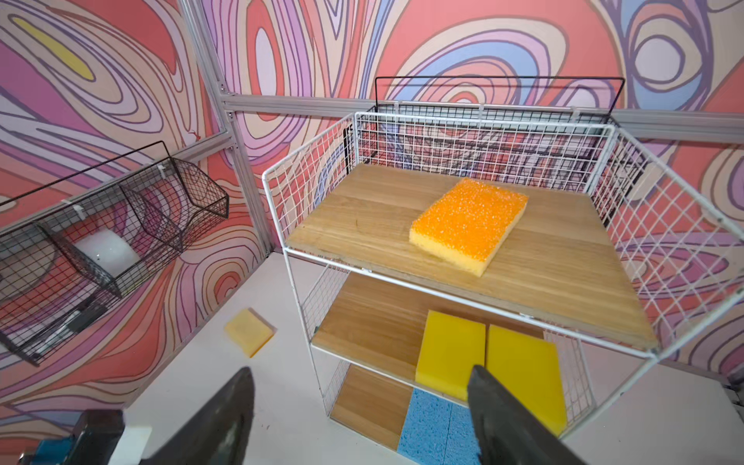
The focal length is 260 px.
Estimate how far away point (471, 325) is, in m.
0.333
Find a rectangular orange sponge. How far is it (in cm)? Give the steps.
Position in the image: (461, 229)
Endpoints: (434, 203), (505, 237)
Apparent size = √((505 - 434)² + (237 - 203)²) = 79 px
Physical size ≈ 7.1 cm
Depth = focal length · physical size / apparent size = 260 · 7.1 / 79 = 23.4 cm
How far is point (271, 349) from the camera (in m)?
0.633
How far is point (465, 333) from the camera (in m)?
0.326
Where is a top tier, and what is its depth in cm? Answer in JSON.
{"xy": [554, 276], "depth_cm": 21.0}
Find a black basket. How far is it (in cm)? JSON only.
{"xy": [161, 205], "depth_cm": 58.8}
